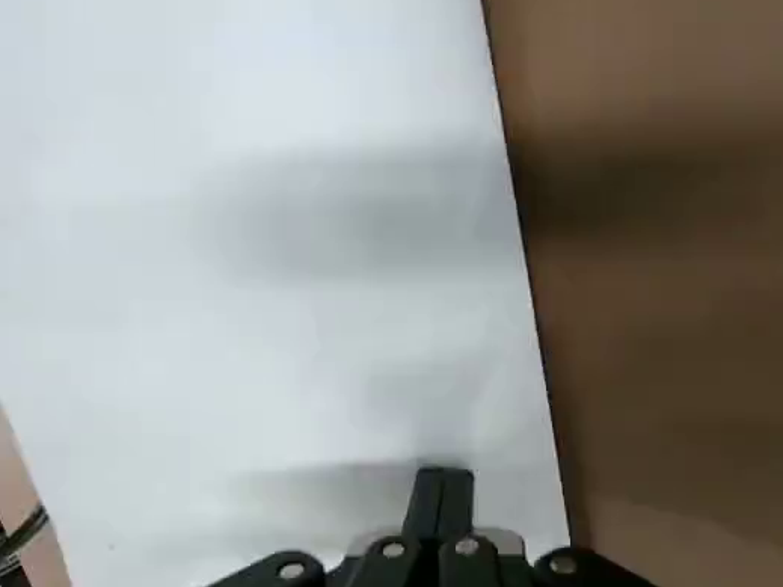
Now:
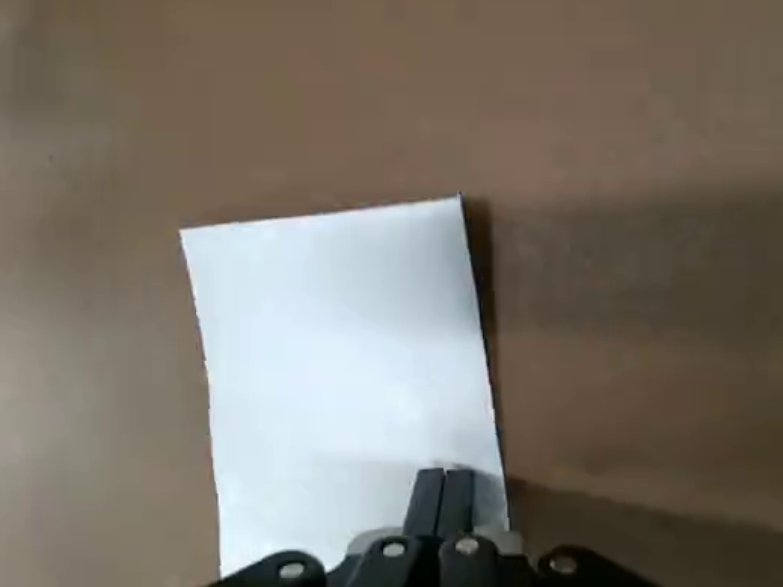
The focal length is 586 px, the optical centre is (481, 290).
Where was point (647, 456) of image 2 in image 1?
[649, 72]
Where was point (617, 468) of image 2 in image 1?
[621, 97]
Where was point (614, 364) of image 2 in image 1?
out of view
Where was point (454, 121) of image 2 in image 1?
out of view
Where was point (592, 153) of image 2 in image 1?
out of view
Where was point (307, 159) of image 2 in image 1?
out of view
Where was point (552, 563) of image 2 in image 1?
on the gripper
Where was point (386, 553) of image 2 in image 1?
on the gripper
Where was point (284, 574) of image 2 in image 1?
on the gripper
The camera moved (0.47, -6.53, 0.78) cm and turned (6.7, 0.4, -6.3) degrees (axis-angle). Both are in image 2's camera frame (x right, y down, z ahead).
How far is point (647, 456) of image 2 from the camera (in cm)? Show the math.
Match in image 1: (649, 72)
Lens distortion: small
Without the rotation = (649, 72) rotated by (-6.7, -0.4, 6.3) degrees = (657, 166)
Parallax in y = 166 − 456 = -290 px
Pixels from centre = 166 − 290 = -124 px
Depth = (focal length × move down − pixels from centre × move ahead) ÷ parallax = (586 × (-6.53) − (-124) × 0.78) ÷ (-290) = (-3826.58 − (-96.72)) ÷ (-290) = -3729.86 ÷ (-290) = 12.9 cm
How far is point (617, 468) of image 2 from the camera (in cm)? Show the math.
Match in image 1: (621, 97)
Lens distortion: small
Without the rotation = (621, 97) rotated by (-6.7, -0.4, 6.3) degrees = (629, 186)
Parallax in y = 186 − 468 = -282 px
Pixels from centre = 186 − 290 = -104 px
Depth = (focal length × move down − pixels from centre × move ahead) ÷ parallax = (586 × (-6.53) − (-104) × 0.78) ÷ (-282) = (-3826.58 − (-81.12)) ÷ (-282) = -3745.46 ÷ (-282) = 13.3 cm
